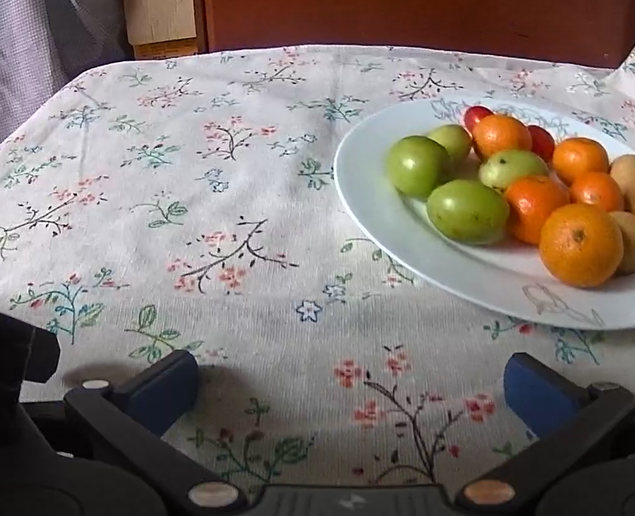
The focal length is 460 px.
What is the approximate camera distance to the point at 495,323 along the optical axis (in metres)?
0.17

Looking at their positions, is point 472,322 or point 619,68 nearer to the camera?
point 472,322

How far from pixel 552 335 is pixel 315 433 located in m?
0.10

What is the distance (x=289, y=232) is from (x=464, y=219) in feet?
0.26

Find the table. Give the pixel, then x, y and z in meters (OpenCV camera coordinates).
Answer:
[168, 214], at (-0.077, -0.022, 0.231)

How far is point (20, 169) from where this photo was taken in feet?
0.90

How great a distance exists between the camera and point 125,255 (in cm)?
20.8

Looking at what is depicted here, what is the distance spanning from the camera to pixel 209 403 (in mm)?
148

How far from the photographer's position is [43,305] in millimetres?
182

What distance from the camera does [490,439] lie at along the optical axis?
0.13 m

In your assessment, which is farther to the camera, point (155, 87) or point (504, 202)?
point (155, 87)

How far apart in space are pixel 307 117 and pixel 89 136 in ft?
0.53

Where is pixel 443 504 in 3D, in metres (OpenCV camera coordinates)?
(0.016, 0.033, 0.054)

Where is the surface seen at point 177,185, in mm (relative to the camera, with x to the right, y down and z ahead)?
(-78, -40, 251)

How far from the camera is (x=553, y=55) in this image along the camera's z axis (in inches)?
14.46

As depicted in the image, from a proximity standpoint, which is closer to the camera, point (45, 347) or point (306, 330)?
point (45, 347)

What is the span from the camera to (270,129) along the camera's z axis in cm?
29.3

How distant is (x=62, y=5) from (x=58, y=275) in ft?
1.46
